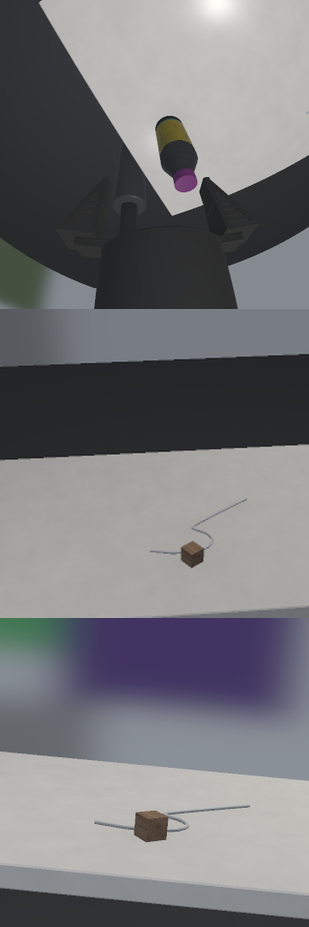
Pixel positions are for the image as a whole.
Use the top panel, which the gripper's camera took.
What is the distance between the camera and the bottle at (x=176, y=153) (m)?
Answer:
approximately 0.236 m
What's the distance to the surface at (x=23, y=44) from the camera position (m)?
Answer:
approximately 0.823 m
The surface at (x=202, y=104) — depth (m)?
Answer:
approximately 0.319 m
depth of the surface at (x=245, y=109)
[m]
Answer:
approximately 0.330 m
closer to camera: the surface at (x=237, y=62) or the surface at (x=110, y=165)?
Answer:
the surface at (x=237, y=62)
